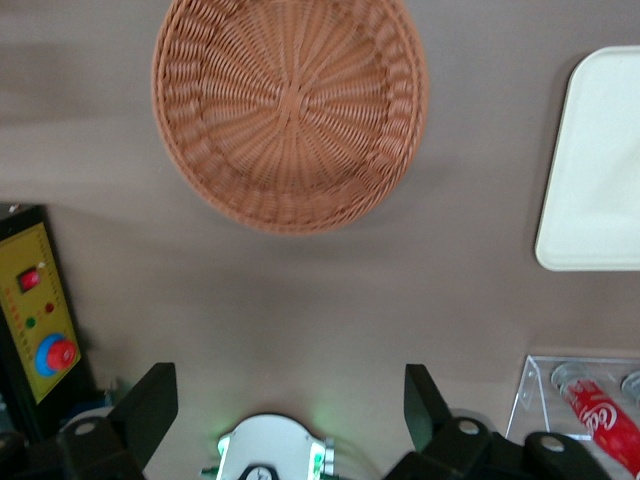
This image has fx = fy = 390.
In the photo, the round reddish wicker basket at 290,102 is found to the left of the gripper.
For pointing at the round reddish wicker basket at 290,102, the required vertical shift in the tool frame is up.
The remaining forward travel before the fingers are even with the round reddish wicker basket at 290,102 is 31.5 cm.
